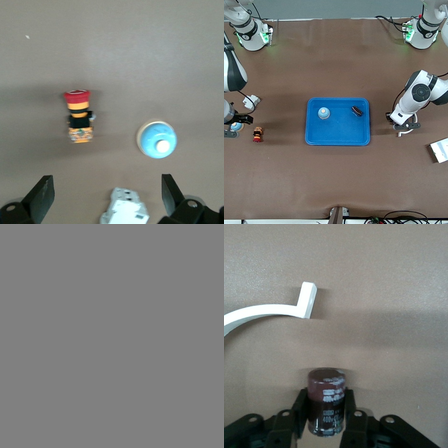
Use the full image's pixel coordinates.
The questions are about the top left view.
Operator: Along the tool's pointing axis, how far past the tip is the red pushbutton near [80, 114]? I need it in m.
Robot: 0.114 m
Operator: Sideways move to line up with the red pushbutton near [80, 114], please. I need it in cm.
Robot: left 4.7 cm
